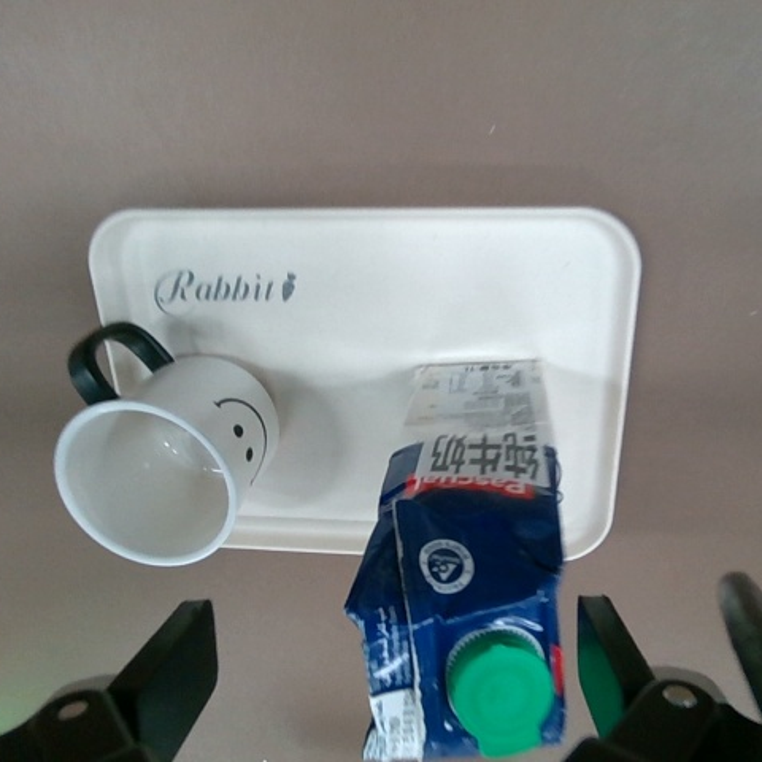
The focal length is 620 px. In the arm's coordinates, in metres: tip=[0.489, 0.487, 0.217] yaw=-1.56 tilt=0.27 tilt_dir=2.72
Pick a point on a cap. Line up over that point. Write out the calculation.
Cap: at (499, 673)
Spot straight below the gripper: (423, 494)
Gap right in the picture ≈ 0.028 m
Gap up in the picture ≈ -0.037 m
Picture right, in the arm's axes = (cos(yaw), sin(yaw)) = (cos(-1.56), sin(-1.56)) = (0.011, -1.000)
Picture up, in the arm's axes = (-sin(yaw), cos(yaw)) = (1.000, 0.011)
Move = gap right · picture right + gap up · picture up = 0.028 · (0.011, -1.000) + (-0.037) · (1.000, 0.011) = (-0.037, -0.028) m
Target = tip + move = (0.489, 0.487) + (-0.037, -0.028) = (0.452, 0.459) m
Length of the move = √((-0.037)² + (-0.028)²) = 0.046 m
Already lined up (within 0.02 m)? 0.046 ≥ 0.02, so no
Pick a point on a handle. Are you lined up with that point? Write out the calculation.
Handle: at (89, 380)
Spot straight below the gripper: (423, 494)
Gap right in the picture ≈ -0.175 m
Gap up in the picture ≈ 0.011 m
Picture right, in the arm's axes = (cos(yaw), sin(yaw)) = (cos(-1.56), sin(-1.56)) = (0.011, -1.000)
Picture up, in the arm's axes = (-sin(yaw), cos(yaw)) = (1.000, 0.011)
Move = gap right · picture right + gap up · picture up = -0.175 · (0.011, -1.000) + 0.011 · (1.000, 0.011) = (0.009, 0.175) m
Target = tip + move = (0.489, 0.487) + (0.009, 0.175) = (0.498, 0.662) m
Length of the move = √(0.009² + 0.175²) = 0.175 m
Lined up (within 0.02 m)? 0.175 ≥ 0.02, so no
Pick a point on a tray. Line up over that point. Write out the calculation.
Tray: at (332, 302)
Spot straight below the gripper: (423, 494)
Gap right in the picture ≈ -0.072 m
Gap up in the picture ≈ 0.032 m
Picture right, in the arm's axes = (cos(yaw), sin(yaw)) = (cos(-1.56), sin(-1.56)) = (0.011, -1.000)
Picture up, in the arm's axes = (-sin(yaw), cos(yaw)) = (1.000, 0.011)
Move = gap right · picture right + gap up · picture up = -0.072 · (0.011, -1.000) + 0.032 · (1.000, 0.011) = (0.031, 0.072) m
Target = tip + move = (0.489, 0.487) + (0.031, 0.072) = (0.520, 0.559) m
Length of the move = √(0.031² + 0.072²) = 0.078 m
Already lined up (within 0.02 m)? 0.078 ≥ 0.02, so no
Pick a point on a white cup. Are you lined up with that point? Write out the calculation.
White cup: at (159, 464)
Spot straight below the gripper: (423, 494)
Gap right in the picture ≈ -0.175 m
Gap up in the picture ≈ -0.058 m (measured in the arm's xy plane; from this camera angle, the point appears above the landing spot)
Picture right, in the arm's axes = (cos(yaw), sin(yaw)) = (cos(-1.56), sin(-1.56)) = (0.011, -1.000)
Picture up, in the arm's axes = (-sin(yaw), cos(yaw)) = (1.000, 0.011)
Move = gap right · picture right + gap up · picture up = -0.175 · (0.011, -1.000) + (-0.058) · (1.000, 0.011) = (-0.060, 0.174) m
Target = tip + move = (0.489, 0.487) + (-0.060, 0.174) = (0.429, 0.661) m
Length of the move = √((-0.060)² + 0.174²) = 0.184 m
Lined up (within 0.02 m)? 0.184 ≥ 0.02, so no
